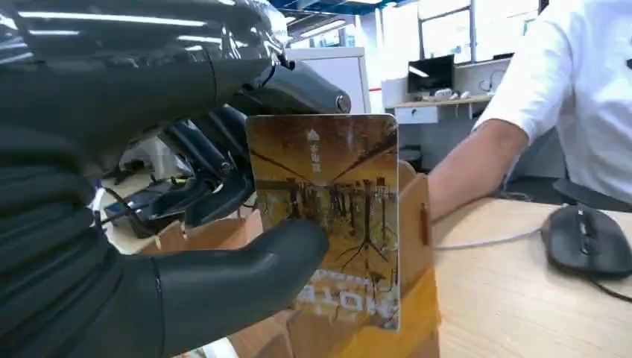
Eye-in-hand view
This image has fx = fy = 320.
- Give the range difference of pixel (x=536, y=106) relative to pixel (x=608, y=281). (in cm) Round it. Just the number.
= 18
- Does the gap between the lens and pixel (x=572, y=48) exceed 20 cm?
= yes
- how far is pixel (x=608, y=281) from pixel (x=572, y=48) in real life
(in cm) Round it. Just the number.
= 38
- What's the 3D distance pixel (x=558, y=58) to pixel (x=551, y=108)? (in cm) Round it. Just the number.
= 8
- please estimate depth for pixel (x=551, y=108)
(in cm) Round it. Just the number.
= 51
- Camera-to-pixel (x=498, y=142) range? (in cm) Round it. Just the number.
= 51
